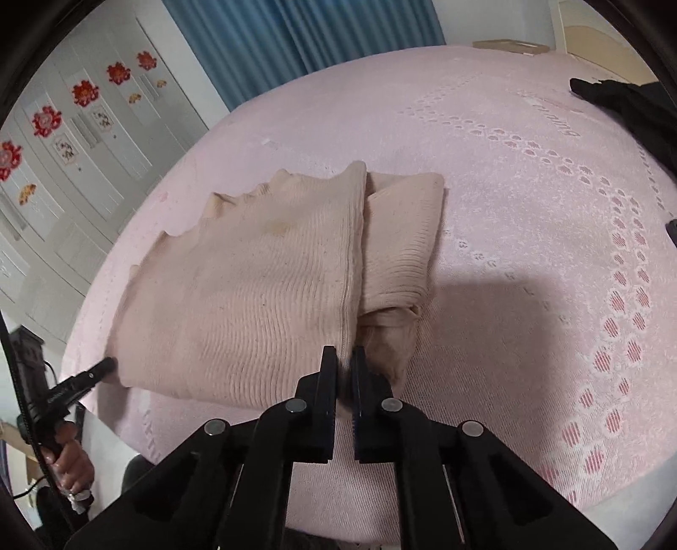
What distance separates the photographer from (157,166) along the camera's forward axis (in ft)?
4.82

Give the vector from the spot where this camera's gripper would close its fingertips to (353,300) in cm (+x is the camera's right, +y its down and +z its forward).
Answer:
(0.4, -3.0, 1.5)

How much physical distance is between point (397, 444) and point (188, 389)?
174 millimetres

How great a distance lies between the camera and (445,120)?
295mm

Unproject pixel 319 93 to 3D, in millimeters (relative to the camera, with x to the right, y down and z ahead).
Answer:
(-73, -582, 620)

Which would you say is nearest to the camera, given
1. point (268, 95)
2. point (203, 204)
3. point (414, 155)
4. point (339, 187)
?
point (339, 187)

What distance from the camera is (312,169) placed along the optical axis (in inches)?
12.38

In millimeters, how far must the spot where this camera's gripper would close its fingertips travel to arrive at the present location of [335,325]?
19

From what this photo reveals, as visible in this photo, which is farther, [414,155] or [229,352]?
[414,155]

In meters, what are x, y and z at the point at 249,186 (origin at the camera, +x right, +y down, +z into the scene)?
(-0.143, -0.154, 0.358)

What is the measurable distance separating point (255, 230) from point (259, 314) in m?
0.12

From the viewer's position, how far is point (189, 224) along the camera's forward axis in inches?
14.77

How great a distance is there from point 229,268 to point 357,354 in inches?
6.31

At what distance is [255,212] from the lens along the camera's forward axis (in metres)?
0.27

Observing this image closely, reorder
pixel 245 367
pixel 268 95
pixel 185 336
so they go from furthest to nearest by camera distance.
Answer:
pixel 268 95
pixel 185 336
pixel 245 367

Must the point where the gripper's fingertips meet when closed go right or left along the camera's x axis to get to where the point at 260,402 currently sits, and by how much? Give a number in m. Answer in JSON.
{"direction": "left", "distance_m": 0.050}

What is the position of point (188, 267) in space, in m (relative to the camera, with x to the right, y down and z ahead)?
(-0.184, -0.024, 0.268)

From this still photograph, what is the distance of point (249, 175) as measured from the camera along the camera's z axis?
389 millimetres

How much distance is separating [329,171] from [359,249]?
170mm

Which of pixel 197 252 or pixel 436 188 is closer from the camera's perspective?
pixel 436 188

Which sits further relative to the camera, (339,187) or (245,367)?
(339,187)

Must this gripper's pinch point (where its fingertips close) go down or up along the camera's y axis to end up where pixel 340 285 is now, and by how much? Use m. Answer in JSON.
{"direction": "up", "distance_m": 0.038}

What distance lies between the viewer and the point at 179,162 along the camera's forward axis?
34.04 inches

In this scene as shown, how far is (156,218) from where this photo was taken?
507 millimetres

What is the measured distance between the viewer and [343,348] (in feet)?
0.41

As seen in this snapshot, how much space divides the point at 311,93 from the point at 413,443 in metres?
0.91

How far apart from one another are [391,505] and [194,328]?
19.0cm
